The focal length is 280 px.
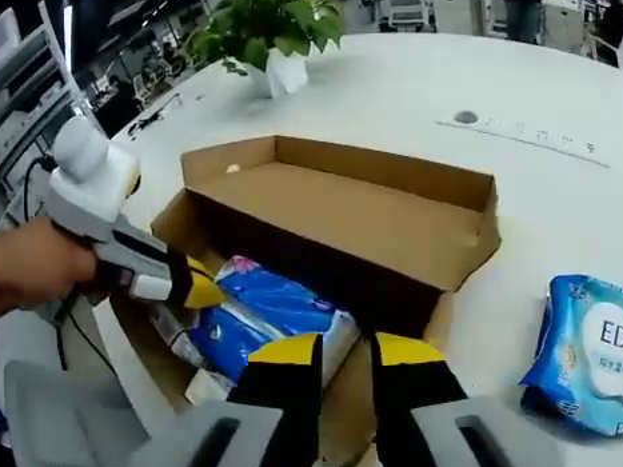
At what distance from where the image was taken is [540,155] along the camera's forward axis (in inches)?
10.63

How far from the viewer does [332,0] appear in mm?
517

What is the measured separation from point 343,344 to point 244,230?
134 mm

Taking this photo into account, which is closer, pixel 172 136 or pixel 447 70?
pixel 447 70

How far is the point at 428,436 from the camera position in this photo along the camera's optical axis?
0.160 feet

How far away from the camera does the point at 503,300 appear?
19.5 centimetres

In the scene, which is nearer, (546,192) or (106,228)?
(106,228)

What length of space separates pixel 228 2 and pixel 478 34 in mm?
3005

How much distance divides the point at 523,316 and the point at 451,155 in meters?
0.23

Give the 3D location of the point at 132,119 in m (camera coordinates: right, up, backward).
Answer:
(-1.721, 1.009, -2.095)

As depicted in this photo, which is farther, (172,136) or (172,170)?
(172,136)

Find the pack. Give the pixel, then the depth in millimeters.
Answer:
(270, 316), 215 millimeters

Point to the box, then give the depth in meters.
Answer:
[359, 210], 0.243 meters

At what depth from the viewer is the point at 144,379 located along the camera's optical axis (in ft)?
0.85

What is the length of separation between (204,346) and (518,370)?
25.8 cm

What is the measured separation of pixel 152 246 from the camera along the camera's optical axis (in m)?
0.23

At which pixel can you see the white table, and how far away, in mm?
(558,176), 241 mm

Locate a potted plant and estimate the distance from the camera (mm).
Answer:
[270, 36], 478 mm

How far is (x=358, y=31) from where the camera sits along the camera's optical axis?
3.75 meters

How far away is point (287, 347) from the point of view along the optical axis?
9.6cm

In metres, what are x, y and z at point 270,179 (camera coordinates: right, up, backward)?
(-0.050, 0.063, -0.327)
